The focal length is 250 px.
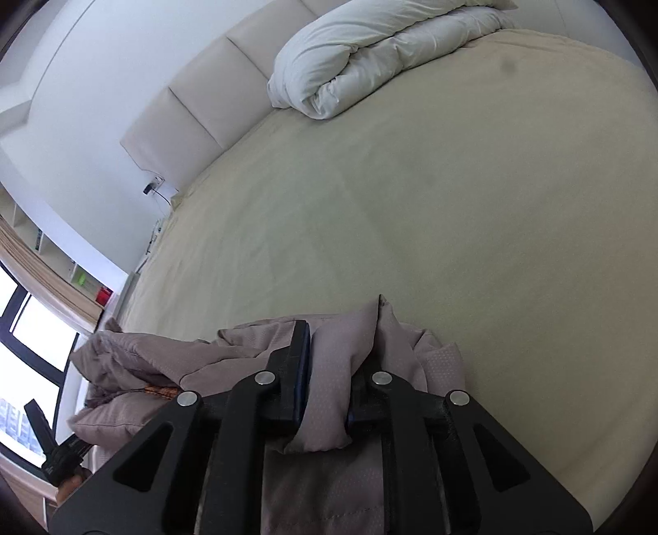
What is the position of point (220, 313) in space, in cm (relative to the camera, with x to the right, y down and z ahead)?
(-12.7, 5.9, 29.5)

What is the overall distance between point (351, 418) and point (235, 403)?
0.035m

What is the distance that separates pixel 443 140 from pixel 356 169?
0.116m

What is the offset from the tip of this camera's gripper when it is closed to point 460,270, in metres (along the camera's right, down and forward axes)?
(0.089, -0.033, 0.022)

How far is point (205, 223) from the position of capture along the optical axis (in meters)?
0.598

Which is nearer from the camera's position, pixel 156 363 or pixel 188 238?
pixel 156 363

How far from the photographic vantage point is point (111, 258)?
4.523 ft

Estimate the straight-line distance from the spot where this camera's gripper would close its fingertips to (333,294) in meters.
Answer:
0.078

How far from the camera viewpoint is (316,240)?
0.866 feet

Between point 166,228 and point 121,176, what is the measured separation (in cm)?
86.3

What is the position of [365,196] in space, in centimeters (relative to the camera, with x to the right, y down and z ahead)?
(4.4, -7.3, 25.9)

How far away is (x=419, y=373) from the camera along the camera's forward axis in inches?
4.75

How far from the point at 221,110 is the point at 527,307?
1402 mm

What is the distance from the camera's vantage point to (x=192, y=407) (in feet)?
0.200

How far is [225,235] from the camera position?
1.459ft

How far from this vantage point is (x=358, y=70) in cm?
38.2

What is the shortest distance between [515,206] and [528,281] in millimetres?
63

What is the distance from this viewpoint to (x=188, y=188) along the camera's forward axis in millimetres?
1286

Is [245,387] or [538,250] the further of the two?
[538,250]

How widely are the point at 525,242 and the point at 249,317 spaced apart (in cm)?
25.5

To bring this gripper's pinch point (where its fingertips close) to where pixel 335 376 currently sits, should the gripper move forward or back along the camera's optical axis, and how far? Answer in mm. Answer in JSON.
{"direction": "back", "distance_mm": 46}

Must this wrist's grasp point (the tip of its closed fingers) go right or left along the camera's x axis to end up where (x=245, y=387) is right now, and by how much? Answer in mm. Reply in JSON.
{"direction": "left", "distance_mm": 26}

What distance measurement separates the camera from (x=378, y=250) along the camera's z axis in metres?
0.206

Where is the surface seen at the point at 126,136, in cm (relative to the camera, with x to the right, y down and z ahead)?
(-122.7, -80.7, 107.8)

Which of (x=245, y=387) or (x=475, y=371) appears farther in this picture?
(x=475, y=371)

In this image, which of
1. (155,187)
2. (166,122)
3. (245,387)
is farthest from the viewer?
(155,187)

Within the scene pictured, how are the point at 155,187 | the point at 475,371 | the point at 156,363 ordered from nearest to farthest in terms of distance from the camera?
1. the point at 475,371
2. the point at 156,363
3. the point at 155,187
